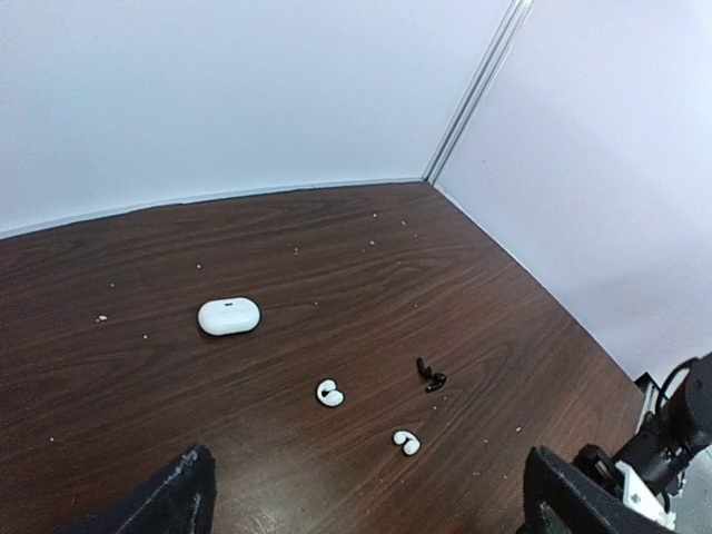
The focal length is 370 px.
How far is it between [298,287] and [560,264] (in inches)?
22.81

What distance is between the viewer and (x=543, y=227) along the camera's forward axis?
0.755m

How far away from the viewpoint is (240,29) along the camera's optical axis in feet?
1.311

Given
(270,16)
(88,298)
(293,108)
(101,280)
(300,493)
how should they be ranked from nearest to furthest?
(300,493) < (88,298) < (101,280) < (270,16) < (293,108)

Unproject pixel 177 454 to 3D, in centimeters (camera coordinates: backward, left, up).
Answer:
(-26.9, 16.2, -15.1)

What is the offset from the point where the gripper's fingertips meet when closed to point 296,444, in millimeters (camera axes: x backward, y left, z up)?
(-228, 66, -101)

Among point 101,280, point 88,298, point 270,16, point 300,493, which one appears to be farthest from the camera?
point 270,16

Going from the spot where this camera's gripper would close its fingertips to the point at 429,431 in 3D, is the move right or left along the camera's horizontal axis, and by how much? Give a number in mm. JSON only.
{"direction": "right", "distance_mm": 69}

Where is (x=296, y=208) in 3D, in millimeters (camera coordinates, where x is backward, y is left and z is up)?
(-597, 113, 114)

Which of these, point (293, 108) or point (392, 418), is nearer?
point (392, 418)

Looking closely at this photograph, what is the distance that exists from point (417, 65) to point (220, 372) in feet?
2.065

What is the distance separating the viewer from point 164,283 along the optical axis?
39.2 cm

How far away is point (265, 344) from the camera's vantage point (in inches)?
15.37

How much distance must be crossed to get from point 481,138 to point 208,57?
0.633 m

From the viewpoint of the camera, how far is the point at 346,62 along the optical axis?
0.543m

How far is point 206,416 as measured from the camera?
0.306m

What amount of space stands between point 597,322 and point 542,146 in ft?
1.307

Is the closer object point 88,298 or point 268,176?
point 88,298

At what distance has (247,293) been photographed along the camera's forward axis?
432 mm

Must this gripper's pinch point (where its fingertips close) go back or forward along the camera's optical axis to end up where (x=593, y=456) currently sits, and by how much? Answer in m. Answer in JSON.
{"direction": "forward", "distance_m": 0.147}

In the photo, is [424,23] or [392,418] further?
[424,23]

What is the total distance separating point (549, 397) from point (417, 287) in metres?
0.261

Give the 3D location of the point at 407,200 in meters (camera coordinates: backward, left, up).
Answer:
(-0.765, -0.087, 0.161)

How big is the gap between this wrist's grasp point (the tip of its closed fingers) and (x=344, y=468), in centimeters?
26.0

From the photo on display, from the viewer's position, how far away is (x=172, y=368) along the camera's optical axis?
326mm

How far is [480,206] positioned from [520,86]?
0.994 ft

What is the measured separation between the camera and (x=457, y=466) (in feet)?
1.184
